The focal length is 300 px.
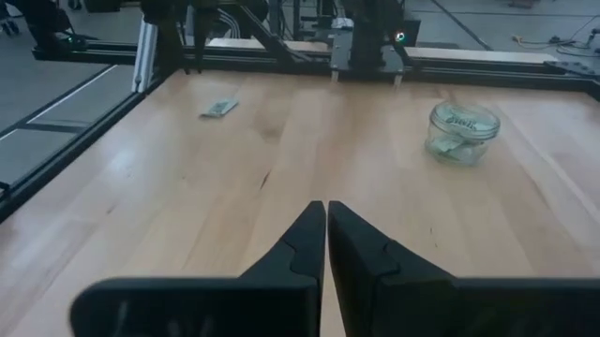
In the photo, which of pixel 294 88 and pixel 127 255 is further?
pixel 294 88

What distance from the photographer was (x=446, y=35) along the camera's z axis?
326.0 cm

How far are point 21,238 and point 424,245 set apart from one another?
1.159ft

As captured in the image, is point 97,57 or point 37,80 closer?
point 97,57

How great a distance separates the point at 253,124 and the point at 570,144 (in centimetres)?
41.0

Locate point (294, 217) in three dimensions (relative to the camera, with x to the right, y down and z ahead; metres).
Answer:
(-0.005, 0.046, 0.287)

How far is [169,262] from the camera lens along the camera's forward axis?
0.247m

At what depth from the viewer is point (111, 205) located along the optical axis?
0.296 metres

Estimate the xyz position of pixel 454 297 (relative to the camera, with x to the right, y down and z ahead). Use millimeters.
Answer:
(18, 15, 36)

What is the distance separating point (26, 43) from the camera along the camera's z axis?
121.32 inches

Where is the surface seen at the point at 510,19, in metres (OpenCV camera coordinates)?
(2.608, -1.854, 3.726)

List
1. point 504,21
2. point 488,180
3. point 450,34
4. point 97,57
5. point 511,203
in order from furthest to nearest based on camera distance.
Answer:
1. point 504,21
2. point 450,34
3. point 97,57
4. point 488,180
5. point 511,203

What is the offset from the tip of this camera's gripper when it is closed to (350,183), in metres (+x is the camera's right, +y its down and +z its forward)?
(0.043, -0.002, 0.216)

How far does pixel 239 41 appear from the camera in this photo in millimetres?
633

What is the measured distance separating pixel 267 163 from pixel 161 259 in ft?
0.496

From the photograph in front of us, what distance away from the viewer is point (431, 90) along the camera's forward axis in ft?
1.652

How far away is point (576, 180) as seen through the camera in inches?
13.02

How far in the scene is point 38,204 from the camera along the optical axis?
297 mm

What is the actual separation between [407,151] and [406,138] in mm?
29

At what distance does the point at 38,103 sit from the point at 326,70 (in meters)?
2.447

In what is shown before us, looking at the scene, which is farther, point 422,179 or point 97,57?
point 97,57

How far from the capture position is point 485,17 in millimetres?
3810

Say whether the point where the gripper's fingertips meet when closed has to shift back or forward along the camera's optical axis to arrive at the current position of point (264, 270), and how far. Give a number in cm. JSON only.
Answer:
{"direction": "back", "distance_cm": 5.2}

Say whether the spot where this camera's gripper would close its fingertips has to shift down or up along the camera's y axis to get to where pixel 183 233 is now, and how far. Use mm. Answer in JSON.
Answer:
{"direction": "down", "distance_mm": 39}

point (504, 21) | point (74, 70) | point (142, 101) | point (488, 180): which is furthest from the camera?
point (504, 21)

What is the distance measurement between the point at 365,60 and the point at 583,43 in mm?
3944

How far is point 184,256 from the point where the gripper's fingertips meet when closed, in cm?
18.8
